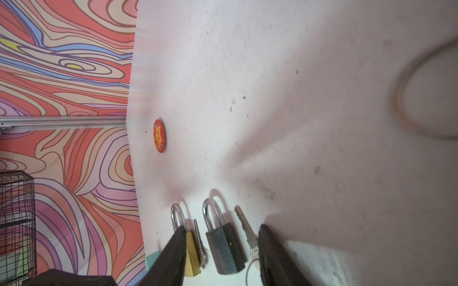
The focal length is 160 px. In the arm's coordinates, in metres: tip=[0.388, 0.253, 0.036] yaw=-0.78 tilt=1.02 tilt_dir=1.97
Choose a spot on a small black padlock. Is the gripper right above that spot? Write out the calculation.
Small black padlock: at (223, 241)
Where the gripper would land: (247, 219)
Gap right in the image: about -0.012 m
Gap up in the image: about -0.019 m
Image right, in the arm's axes = (cos(yaw), sin(yaw)) = (cos(-0.78), sin(-0.78)) = (0.711, -0.703)
Image up, in the arm's axes = (-sin(yaw), cos(yaw)) = (0.703, 0.711)
Move = gap right * image right + gap up * image up = -0.012 * (0.711, -0.703) + (-0.019) * (0.703, 0.711) = (-0.022, -0.005) m
Target = tip + move = (0.388, 0.253) + (-0.022, -0.005) = (0.366, 0.248) m
Distance to move = sqrt((-0.022)^2 + (-0.005)^2) = 0.023 m
Lined up (within 0.02 m)? 0.023 >= 0.02, so no
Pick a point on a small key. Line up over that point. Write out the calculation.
Small key: at (252, 237)
Where the gripper would land: (247, 219)
Gap right in the image: about 0.004 m
Gap up in the image: about -0.010 m
Image right, in the arm's axes = (cos(yaw), sin(yaw)) = (cos(-0.78), sin(-0.78)) = (0.711, -0.703)
Image up, in the arm's axes = (-sin(yaw), cos(yaw)) = (0.703, 0.711)
Move = gap right * image right + gap up * image up = 0.004 * (0.711, -0.703) + (-0.010) * (0.703, 0.711) = (-0.004, -0.010) m
Target = tip + move = (0.388, 0.253) + (-0.004, -0.010) = (0.384, 0.243) m
Distance to move = sqrt((-0.004)^2 + (-0.010)^2) = 0.011 m
Lined up already (within 0.02 m)? 0.011 < 0.02, so yes
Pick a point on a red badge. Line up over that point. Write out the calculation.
Red badge: at (158, 129)
Where the gripper would land: (247, 219)
Gap right in the image: about -0.186 m
Gap up in the image: about 0.048 m
Image right, in the arm's axes = (cos(yaw), sin(yaw)) = (cos(-0.78), sin(-0.78)) = (0.711, -0.703)
Image up, in the arm's axes = (-sin(yaw), cos(yaw)) = (0.703, 0.711)
Move = gap right * image right + gap up * image up = -0.186 * (0.711, -0.703) + 0.048 * (0.703, 0.711) = (-0.099, 0.165) m
Target = tip + move = (0.388, 0.253) + (-0.099, 0.165) = (0.289, 0.418) m
Distance to move = sqrt((-0.099)^2 + 0.165^2) = 0.192 m
Lined up already (within 0.02 m)? 0.192 >= 0.02, so no
